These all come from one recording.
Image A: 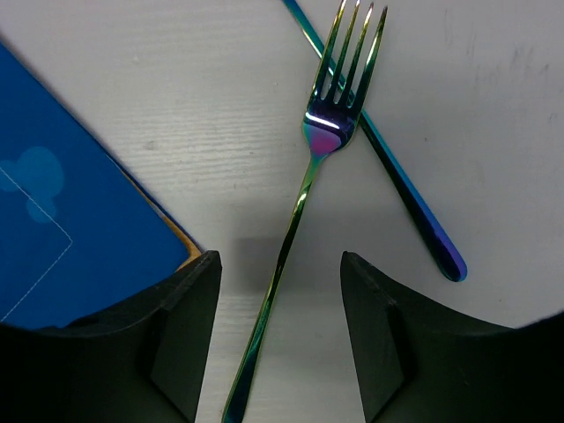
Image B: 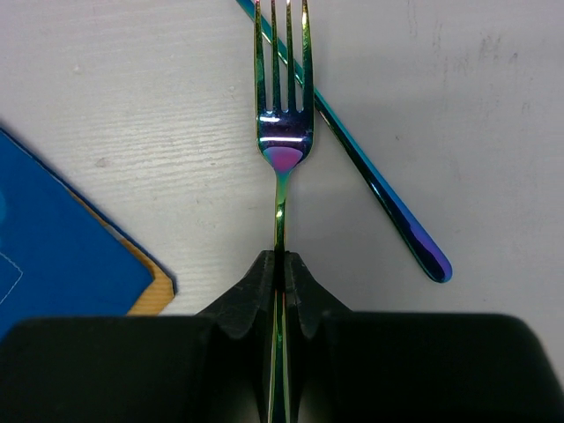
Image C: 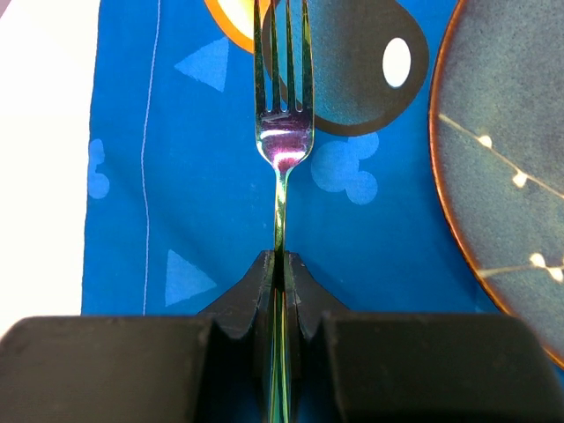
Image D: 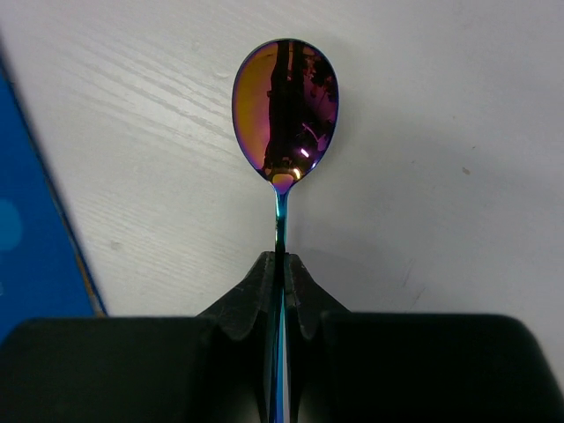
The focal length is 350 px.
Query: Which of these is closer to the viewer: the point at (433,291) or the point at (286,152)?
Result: The point at (286,152), it seems.
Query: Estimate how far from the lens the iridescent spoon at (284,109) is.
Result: 13 centimeters, roughly.
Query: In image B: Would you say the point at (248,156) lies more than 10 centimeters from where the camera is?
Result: Yes
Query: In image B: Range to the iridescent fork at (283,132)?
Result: 14 centimeters, roughly.
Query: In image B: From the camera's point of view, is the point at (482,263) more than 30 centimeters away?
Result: No
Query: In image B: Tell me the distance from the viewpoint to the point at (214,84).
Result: The depth is 14 centimeters.
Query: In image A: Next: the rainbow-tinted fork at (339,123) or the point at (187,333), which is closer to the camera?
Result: The point at (187,333).
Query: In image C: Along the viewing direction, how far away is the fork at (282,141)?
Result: Close to 14 centimeters.
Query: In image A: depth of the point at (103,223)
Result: It's 17 centimeters away.
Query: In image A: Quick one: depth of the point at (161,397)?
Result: It's about 8 centimeters away.
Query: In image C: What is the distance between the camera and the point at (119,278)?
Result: About 20 centimeters.
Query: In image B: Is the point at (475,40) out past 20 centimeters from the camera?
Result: No
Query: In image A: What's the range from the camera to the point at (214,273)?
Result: Maybe 14 centimeters.
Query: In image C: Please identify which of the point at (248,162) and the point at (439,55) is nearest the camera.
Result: The point at (439,55) is closest.
